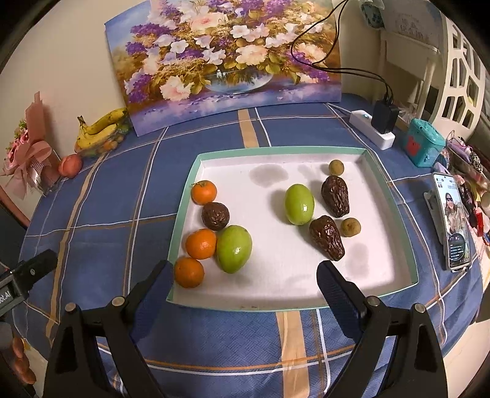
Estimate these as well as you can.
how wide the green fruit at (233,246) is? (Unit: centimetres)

Roughly 3.8 centimetres.

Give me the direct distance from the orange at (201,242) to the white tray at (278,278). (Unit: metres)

It's about 0.094 metres.

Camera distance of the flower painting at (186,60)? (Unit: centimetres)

It's roughly 32.7 centimetres from the lens.

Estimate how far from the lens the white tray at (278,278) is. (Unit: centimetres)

Roughly 19.9 centimetres.

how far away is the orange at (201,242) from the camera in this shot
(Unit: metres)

About 0.202 metres.

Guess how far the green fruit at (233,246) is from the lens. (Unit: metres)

It's about 0.195 metres away.

